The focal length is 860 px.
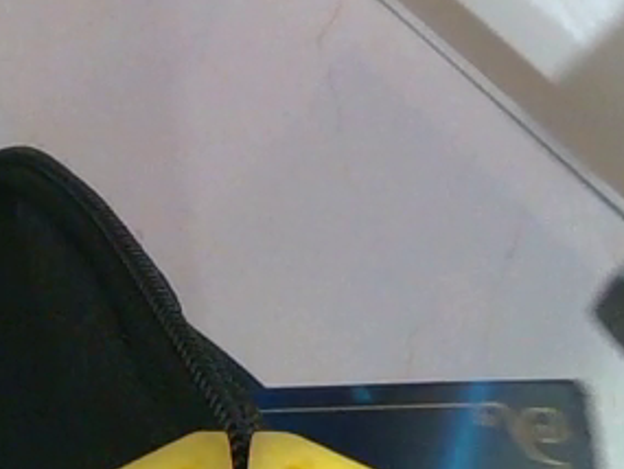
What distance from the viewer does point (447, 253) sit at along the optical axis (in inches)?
18.86

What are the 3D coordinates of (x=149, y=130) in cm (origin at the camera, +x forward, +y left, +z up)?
(43.0, 8.2, 5.3)

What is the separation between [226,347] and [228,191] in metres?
0.08

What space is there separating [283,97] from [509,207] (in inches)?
5.85

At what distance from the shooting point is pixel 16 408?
0.999 ft

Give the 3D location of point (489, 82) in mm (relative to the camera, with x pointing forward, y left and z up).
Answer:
(595, -120, 105)

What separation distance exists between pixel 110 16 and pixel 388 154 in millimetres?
174

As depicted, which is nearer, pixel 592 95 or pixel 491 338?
pixel 491 338

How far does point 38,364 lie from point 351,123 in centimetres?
24.8

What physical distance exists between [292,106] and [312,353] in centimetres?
14.6

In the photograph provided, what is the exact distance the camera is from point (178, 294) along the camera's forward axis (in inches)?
15.49

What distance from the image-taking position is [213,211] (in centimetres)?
42.3

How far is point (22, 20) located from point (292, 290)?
0.643 feet

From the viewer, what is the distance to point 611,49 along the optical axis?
58.9 cm

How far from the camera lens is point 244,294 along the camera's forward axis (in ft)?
1.34

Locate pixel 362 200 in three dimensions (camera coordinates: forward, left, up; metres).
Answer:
(0.470, -0.026, 0.019)

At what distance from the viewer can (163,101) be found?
443 mm

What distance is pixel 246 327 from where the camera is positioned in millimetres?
401

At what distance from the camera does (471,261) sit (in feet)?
1.59

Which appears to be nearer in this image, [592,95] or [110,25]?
[110,25]

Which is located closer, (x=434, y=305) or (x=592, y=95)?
(x=434, y=305)
